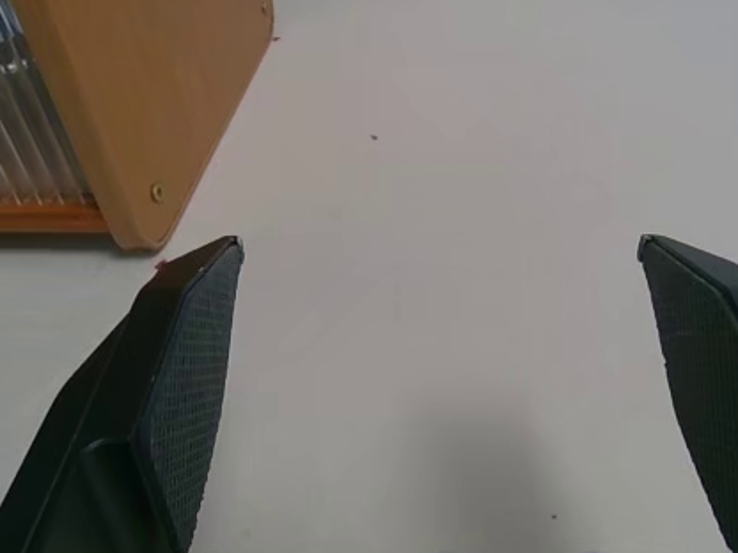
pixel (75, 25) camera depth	7.3 in
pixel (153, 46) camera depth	8.9 in
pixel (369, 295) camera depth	8.3 in
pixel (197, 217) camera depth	9.5 in
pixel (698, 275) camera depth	3.4 in
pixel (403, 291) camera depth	8.3 in
